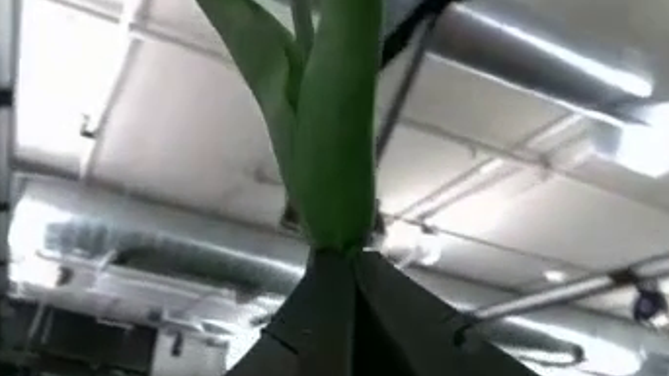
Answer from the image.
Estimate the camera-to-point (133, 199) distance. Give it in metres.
4.25 meters
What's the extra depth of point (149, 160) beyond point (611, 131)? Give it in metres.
1.25 meters
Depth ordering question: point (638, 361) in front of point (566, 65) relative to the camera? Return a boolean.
false
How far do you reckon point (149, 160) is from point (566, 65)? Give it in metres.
2.55 meters
